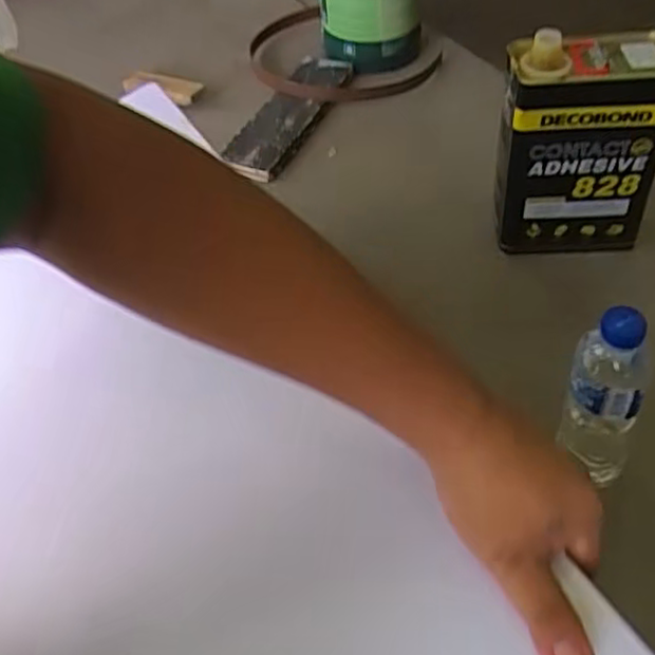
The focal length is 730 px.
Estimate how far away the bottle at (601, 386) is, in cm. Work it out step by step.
Edges: (628, 305), (593, 481)
Actual size ≈ 15.0 cm
Size in the image = √((628 − 593)² + (481 − 305)²) = 179 px
Depth = focal length × actual size / size in the image = 730 × 15.0 / 179 = 61.2 cm
